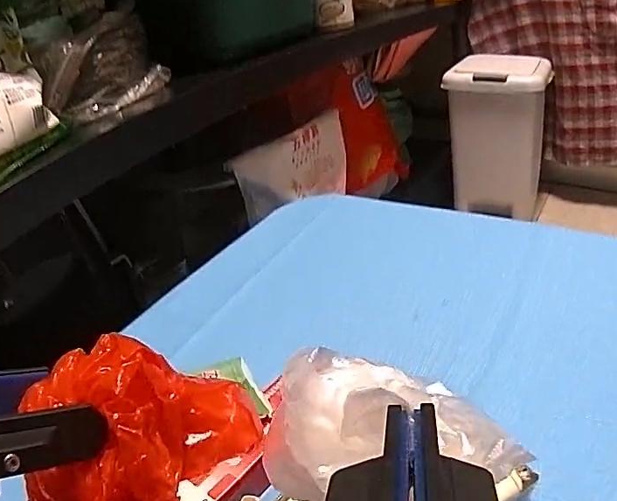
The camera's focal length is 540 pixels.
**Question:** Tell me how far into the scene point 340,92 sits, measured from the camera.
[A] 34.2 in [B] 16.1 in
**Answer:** [A]

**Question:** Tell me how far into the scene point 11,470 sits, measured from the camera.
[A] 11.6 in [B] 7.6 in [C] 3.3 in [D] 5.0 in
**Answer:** [D]

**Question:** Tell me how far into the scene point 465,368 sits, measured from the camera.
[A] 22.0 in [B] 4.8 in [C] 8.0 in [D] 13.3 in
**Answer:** [D]

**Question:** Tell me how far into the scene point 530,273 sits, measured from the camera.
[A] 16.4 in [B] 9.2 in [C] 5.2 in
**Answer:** [A]

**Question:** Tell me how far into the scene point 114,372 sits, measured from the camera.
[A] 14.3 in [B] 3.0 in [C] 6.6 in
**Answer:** [C]

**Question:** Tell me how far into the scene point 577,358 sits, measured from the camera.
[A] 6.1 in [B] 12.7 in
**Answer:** [B]

